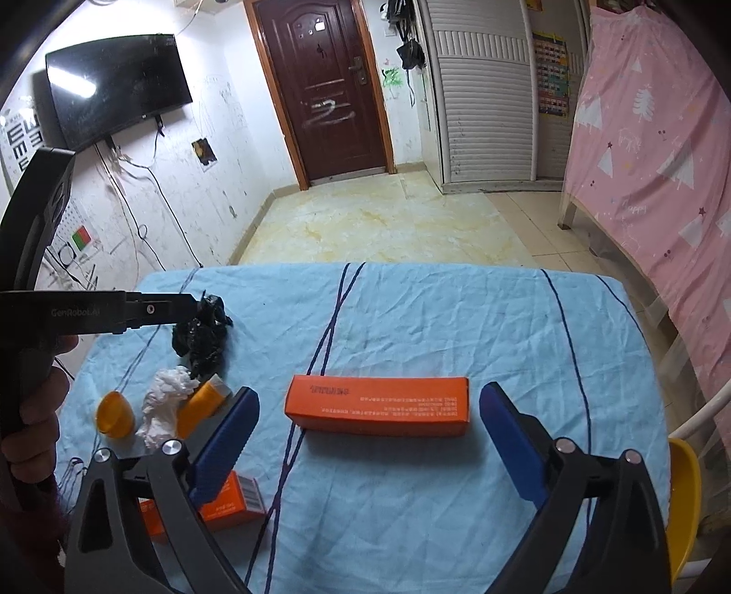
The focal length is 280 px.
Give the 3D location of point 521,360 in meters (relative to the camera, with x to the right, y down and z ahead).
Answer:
(0.094, 0.030, 0.151)

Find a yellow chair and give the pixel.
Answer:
(685,494)

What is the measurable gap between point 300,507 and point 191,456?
0.264ft

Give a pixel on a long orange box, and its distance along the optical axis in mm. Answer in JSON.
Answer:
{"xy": [379, 405], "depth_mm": 127}

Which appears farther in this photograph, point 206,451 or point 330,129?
point 330,129

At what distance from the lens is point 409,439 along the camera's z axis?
0.135 m

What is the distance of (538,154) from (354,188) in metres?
1.551

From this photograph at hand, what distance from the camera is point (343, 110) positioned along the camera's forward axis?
1.924 m

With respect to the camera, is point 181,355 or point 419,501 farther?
point 181,355

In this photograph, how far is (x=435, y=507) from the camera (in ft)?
0.354

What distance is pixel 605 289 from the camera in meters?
0.168

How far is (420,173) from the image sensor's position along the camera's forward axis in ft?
7.299

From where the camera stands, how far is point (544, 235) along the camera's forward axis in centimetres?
139.7

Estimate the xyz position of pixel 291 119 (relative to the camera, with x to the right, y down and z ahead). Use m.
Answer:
(-0.649, -1.669, 1.943)

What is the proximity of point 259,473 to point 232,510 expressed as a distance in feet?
0.115

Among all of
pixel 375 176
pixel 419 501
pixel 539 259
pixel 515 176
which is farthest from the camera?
pixel 375 176

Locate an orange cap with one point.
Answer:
[114,416]

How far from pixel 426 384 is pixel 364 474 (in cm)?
5.7

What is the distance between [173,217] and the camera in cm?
112.4

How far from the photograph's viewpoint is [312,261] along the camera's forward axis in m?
1.590
